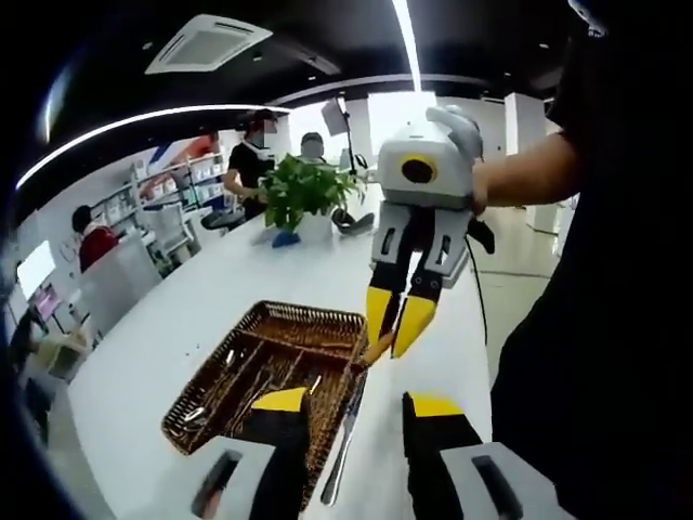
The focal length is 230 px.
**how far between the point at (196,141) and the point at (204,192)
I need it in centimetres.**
approx 145.1 centimetres

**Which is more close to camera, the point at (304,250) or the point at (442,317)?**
The point at (442,317) is closer.

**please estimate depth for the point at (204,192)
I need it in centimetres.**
The depth is 401.9 centimetres.

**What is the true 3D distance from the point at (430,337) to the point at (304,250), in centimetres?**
My estimate is 54.5 centimetres.

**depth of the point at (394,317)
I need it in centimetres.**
Looks like 18.0 centimetres.

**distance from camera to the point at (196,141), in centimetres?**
The camera is 366.4 centimetres from the point at (196,141).

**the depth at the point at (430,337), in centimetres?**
Somewhere near 40.4 centimetres.

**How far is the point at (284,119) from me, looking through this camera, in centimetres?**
Somewhere near 444.7 centimetres.

